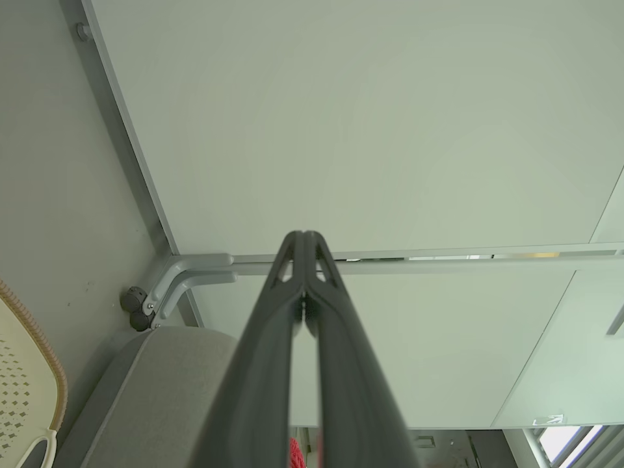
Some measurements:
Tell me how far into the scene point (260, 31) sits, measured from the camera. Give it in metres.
Around 0.582 metres.
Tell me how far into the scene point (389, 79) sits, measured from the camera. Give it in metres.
Around 0.630 metres.
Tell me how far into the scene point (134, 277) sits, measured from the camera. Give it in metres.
Around 0.812 metres.
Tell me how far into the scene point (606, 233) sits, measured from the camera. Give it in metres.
Around 0.832 metres.
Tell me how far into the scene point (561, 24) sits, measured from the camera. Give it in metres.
Around 0.560 metres.
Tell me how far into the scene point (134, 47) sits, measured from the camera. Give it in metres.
Around 0.596 metres.
